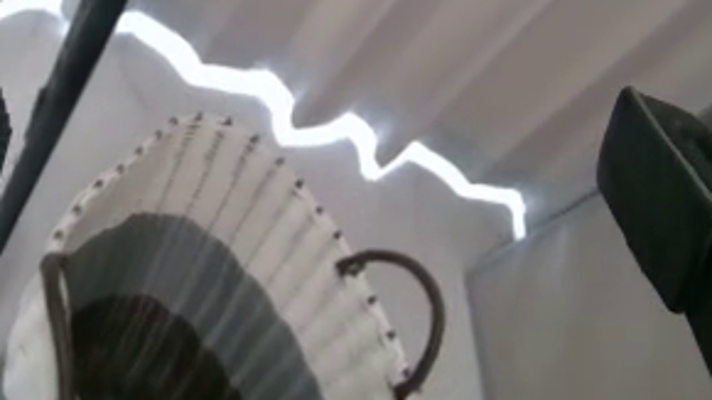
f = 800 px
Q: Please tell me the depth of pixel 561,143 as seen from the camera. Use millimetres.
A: Approx. 1621 millimetres
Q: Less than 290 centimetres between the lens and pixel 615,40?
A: Yes
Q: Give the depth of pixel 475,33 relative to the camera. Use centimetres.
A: Approx. 138.8 centimetres
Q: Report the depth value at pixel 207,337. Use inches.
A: Approx. 38.7 inches
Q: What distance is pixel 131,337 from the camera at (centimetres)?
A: Approx. 101.4 centimetres
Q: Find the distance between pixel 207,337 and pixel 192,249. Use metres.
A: Approx. 0.124 metres
